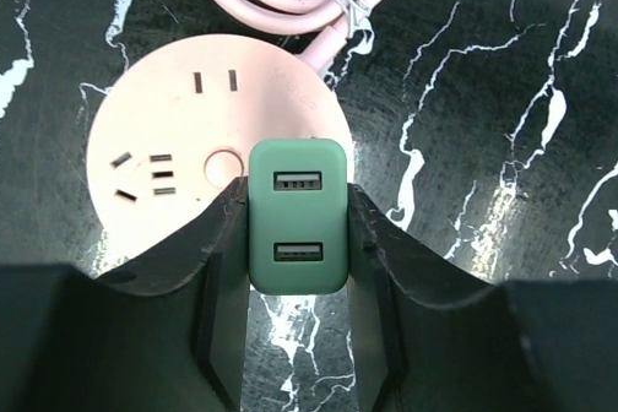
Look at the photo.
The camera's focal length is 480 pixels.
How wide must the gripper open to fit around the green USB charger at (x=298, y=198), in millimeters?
26 millimeters.
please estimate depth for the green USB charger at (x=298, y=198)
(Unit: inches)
5.0 inches.
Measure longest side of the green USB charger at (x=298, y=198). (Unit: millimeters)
40 millimeters.
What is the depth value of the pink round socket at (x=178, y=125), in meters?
0.175 meters.
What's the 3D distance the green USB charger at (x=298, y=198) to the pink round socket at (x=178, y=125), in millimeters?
69 millimeters.
